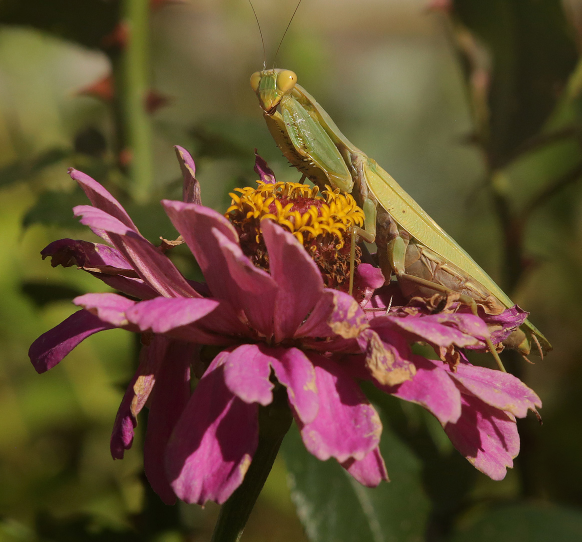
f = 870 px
Question: What width must the gripper clear to close on the praying mantis at (381,205) in centimeters? Digits only.
Answer: 1.1

Question: distance from the praying mantis at (381,205) to the zinnia flower at (270,343) in centimeters? Digits only.
Answer: 4.7

Question: Farther one, the praying mantis at (381,205) or the zinnia flower at (270,343)?
Answer: praying mantis

Question: Work out how long the praying mantis at (381,205) is. Answer in centimeters. Digits only.
Answer: 7.3

